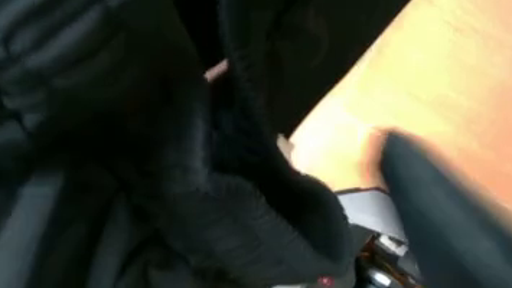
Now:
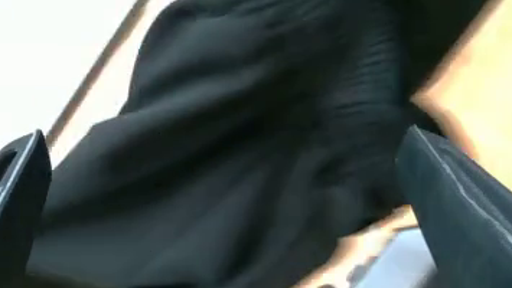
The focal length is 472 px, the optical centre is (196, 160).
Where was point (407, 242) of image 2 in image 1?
hidden
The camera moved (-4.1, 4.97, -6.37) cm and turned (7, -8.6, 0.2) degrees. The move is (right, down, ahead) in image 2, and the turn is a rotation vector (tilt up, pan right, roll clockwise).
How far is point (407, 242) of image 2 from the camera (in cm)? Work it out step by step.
Same point in image 1: hidden, so can't triangulate
Depth by eye ≈ 98.0 cm
